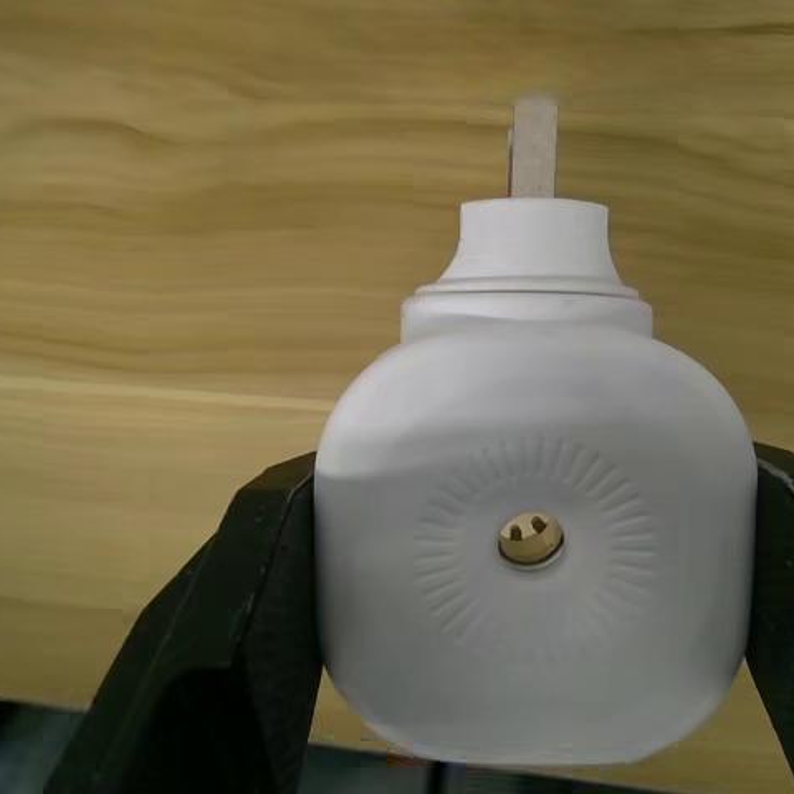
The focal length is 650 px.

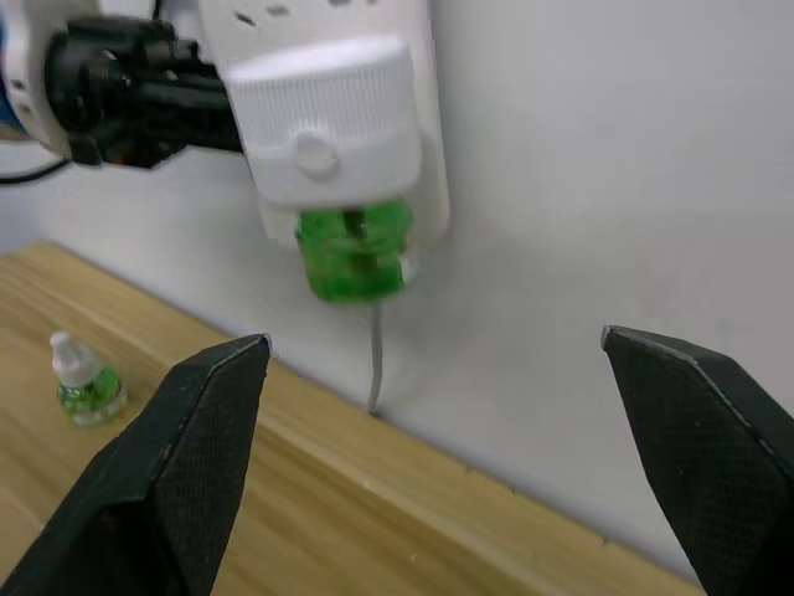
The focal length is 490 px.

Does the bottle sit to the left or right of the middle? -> Left.
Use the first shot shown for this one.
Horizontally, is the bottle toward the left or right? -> Right.
